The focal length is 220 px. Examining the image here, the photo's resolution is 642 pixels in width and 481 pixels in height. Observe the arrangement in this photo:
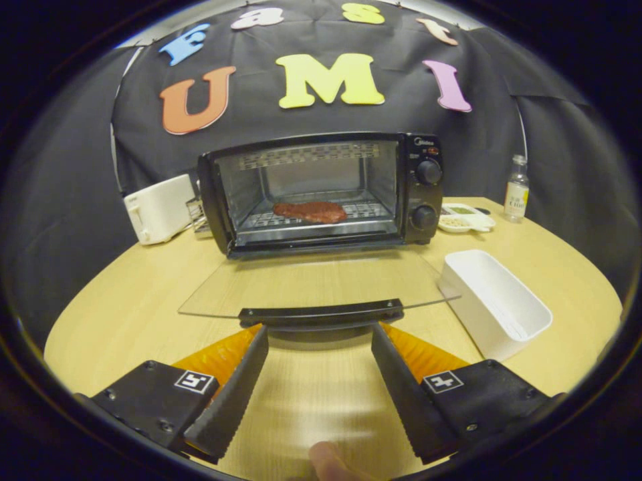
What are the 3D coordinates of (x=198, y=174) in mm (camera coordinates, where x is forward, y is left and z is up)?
(252, 171, 106)

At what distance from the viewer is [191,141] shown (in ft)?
1.876

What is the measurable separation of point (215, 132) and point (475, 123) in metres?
0.974

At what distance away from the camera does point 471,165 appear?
24.93 inches

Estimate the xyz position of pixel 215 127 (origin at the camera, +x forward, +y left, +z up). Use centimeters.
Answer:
(56.1, 35.5, 44.1)

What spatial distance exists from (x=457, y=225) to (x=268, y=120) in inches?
24.92

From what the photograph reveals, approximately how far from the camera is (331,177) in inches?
19.41

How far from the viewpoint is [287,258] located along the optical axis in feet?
1.083

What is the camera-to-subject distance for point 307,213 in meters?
0.347

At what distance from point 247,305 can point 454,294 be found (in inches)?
9.19

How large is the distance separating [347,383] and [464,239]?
0.346 meters

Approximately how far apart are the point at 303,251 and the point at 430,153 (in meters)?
0.243

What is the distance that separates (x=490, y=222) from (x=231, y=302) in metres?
0.514

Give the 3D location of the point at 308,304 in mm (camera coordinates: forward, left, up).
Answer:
(228, 14, -81)

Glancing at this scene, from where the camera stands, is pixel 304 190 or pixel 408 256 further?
pixel 304 190

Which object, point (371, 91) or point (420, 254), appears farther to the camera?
point (371, 91)

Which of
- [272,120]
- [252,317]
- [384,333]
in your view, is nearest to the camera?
[384,333]

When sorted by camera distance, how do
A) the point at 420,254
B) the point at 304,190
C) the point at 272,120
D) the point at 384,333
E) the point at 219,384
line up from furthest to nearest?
the point at 272,120 > the point at 304,190 > the point at 420,254 > the point at 384,333 > the point at 219,384

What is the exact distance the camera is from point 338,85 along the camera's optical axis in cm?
52.8

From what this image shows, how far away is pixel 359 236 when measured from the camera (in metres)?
0.314

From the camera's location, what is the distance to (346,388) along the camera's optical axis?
125mm

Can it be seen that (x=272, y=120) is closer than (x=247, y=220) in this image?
No

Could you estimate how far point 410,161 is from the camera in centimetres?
25.0
